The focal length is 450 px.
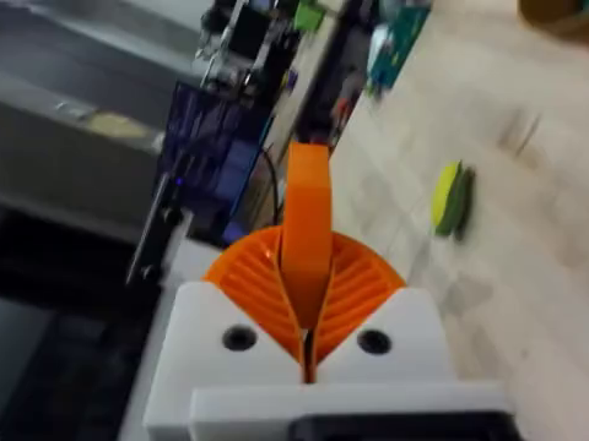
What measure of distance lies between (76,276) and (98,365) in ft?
2.401

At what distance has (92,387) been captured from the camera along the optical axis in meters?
3.104

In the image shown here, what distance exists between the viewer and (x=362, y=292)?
13.9 centimetres

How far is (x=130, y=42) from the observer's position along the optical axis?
4.629 metres

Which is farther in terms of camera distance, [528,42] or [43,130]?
[43,130]

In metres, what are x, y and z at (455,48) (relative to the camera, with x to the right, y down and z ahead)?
(0.227, -0.244, 0.629)

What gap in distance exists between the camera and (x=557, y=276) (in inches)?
13.39

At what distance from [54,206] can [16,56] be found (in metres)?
1.248

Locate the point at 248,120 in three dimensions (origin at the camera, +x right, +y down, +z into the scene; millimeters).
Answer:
(-180, -391, 1745)

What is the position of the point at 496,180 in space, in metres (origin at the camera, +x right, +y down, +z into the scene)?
(0.202, -0.040, 0.448)

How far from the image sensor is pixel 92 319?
335.0 cm

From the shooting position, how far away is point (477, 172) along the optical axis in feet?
1.584

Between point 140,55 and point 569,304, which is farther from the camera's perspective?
point 140,55

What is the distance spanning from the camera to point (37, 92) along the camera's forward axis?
3.170 meters

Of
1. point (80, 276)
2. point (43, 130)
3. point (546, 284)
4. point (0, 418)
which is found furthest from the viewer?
point (80, 276)

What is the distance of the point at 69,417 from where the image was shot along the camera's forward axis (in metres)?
2.958

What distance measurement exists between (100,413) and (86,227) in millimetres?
1339

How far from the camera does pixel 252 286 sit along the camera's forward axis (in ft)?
0.460

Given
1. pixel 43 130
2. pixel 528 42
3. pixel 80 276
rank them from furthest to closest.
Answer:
pixel 80 276 → pixel 43 130 → pixel 528 42

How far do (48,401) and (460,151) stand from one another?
3.290 metres

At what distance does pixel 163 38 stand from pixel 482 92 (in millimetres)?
4742

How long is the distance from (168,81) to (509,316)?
4580mm

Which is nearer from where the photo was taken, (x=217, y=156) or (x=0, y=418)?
(x=217, y=156)
